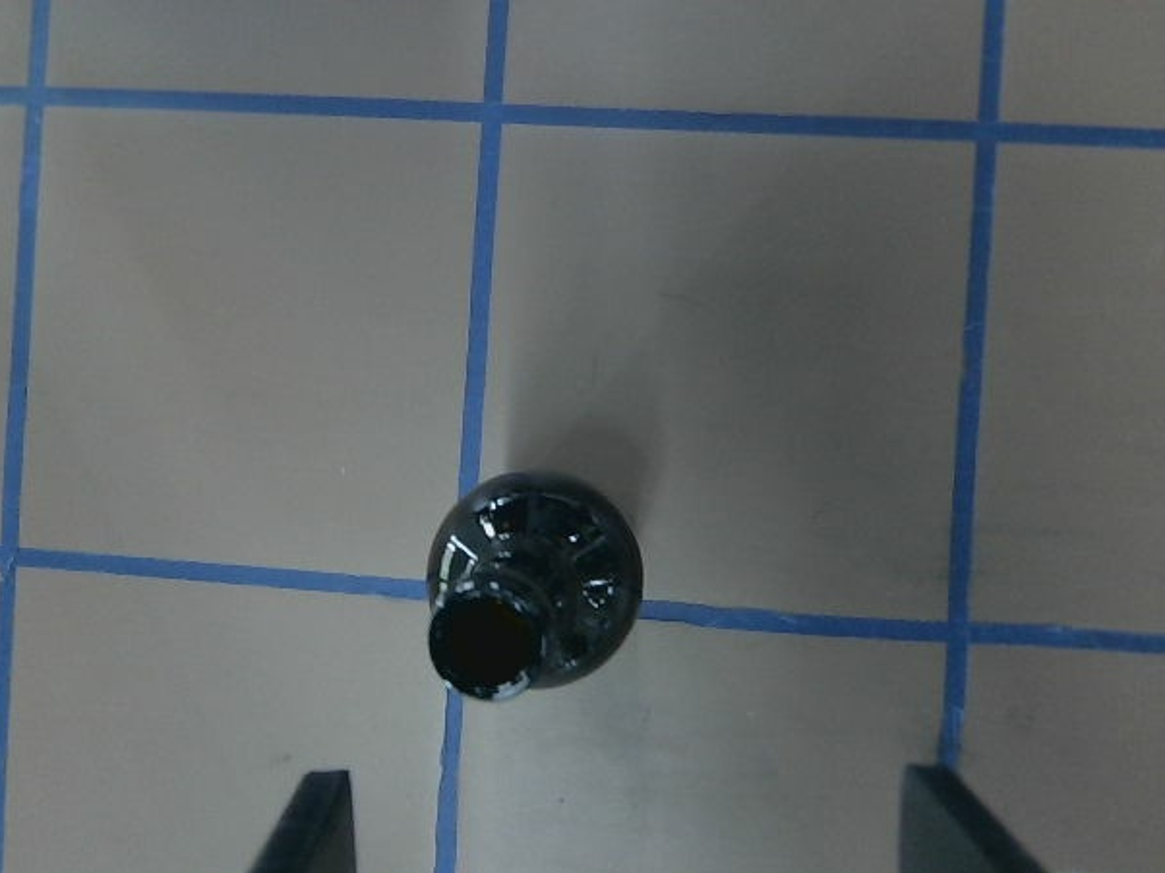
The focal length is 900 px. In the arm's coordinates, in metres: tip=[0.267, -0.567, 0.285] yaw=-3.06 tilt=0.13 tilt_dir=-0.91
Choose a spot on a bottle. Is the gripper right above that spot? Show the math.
Bottle: pixel (500, 633)
Where the gripper would land: (618, 649)
Error right in the picture ≈ -0.026 m
Error up in the picture ≈ 0.021 m
Picture right, in the arm's axes = (cos(yaw), sin(yaw)) = (cos(-3.06), sin(-3.06)) = (-0.997, -0.082)
Picture up, in the arm's axes = (-sin(yaw), cos(yaw)) = (0.082, -0.997)
Move = error right * picture right + error up * picture up = -0.026 * (-0.997, -0.082) + 0.021 * (0.082, -0.997) = (0.028, -0.019) m
New position = tip + move = (0.267, -0.567) + (0.028, -0.019) = (0.295, -0.586) m
Distance to move = sqrt(0.028^2 + (-0.019)^2) = 0.034 m
Lined up (within 0.02 m)? 0.034 >= 0.02, so no
